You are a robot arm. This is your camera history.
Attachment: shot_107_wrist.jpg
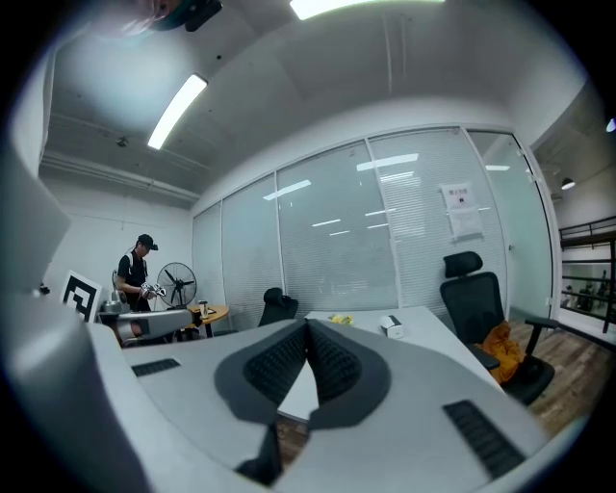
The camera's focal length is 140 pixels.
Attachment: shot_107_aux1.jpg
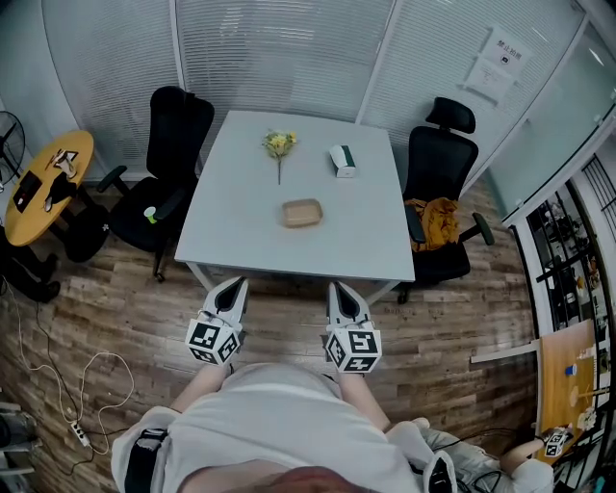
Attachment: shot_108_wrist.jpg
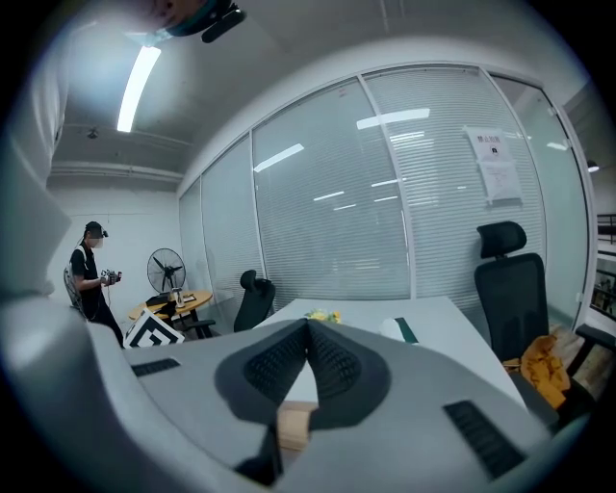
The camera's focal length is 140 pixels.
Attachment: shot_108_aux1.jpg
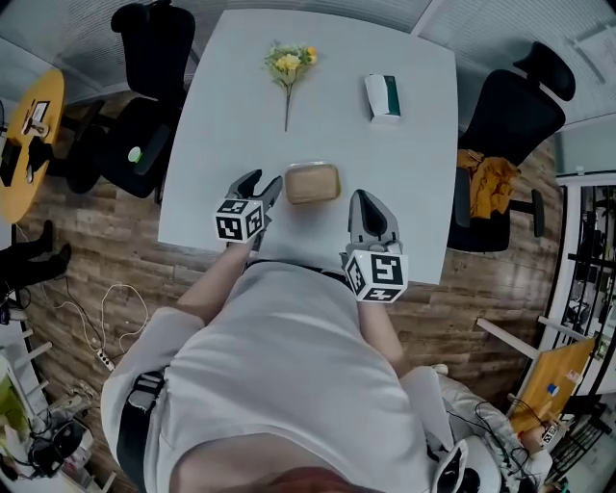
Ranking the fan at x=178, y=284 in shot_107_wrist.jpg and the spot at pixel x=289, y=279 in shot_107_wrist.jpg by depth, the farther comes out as the fan at x=178, y=284 in shot_107_wrist.jpg.
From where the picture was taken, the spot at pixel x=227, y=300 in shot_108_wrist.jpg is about 153.1 centimeters away.
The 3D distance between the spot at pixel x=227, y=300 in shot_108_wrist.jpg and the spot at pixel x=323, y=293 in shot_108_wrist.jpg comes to 125.1 centimeters.
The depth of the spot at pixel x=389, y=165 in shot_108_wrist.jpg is 72.5 centimeters.
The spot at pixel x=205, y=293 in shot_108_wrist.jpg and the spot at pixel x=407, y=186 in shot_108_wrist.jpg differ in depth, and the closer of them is the spot at pixel x=407, y=186 in shot_108_wrist.jpg.
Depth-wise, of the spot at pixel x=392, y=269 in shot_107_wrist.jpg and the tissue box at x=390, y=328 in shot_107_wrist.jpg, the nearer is the tissue box at x=390, y=328 in shot_107_wrist.jpg.
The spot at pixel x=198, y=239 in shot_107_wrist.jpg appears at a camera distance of 226.9 centimeters.
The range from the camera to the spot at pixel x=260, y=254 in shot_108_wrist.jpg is 119.3 centimeters.
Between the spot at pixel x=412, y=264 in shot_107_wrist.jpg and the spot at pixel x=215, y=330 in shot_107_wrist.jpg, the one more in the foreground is the spot at pixel x=412, y=264 in shot_107_wrist.jpg.
